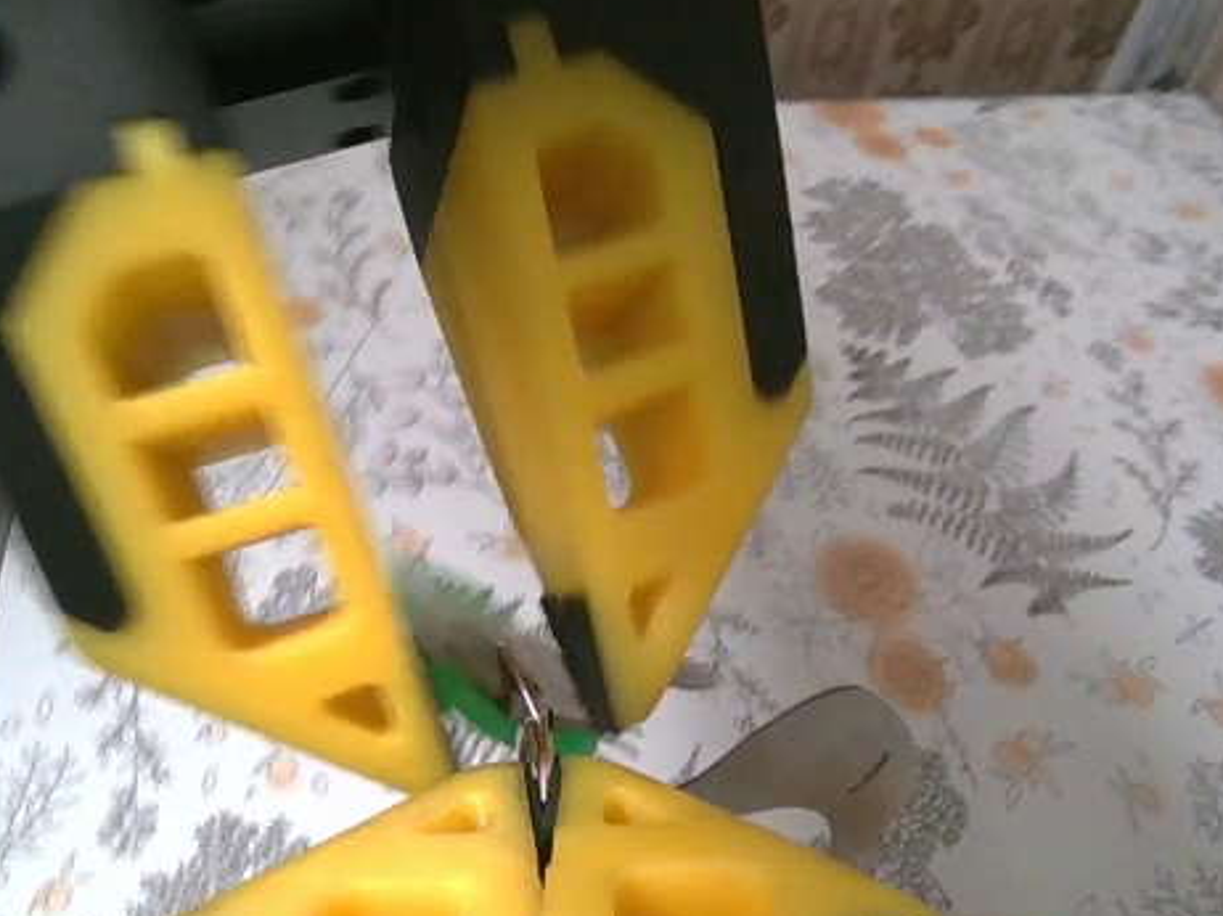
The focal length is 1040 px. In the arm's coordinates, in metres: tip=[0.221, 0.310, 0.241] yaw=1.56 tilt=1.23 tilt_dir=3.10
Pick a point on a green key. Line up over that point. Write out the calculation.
Green key: pixel (467, 702)
Where the gripper would land: below the picture
Error right in the picture ≈ -0.007 m
Error up in the picture ≈ 0.014 m
Picture right, in the arm's axes = (cos(yaw), sin(yaw)) = (cos(1.56), sin(1.56)) = (0.011, 1.000)
Picture up, in the arm's axes = (-sin(yaw), cos(yaw)) = (-1.000, 0.011)
Move = error right × picture right + error up × picture up = -0.007 × (0.011, 1.000) + 0.014 × (-1.000, 0.011) = (-0.014, -0.007) m
Target = tip + move = (0.221, 0.310) + (-0.014, -0.007) = (0.207, 0.303) m
Distance to move = √((-0.014)² + (-0.007)²) = 0.016 m
Lined up to begin with (within 0.02 m)? 0.016 < 0.02, so yes
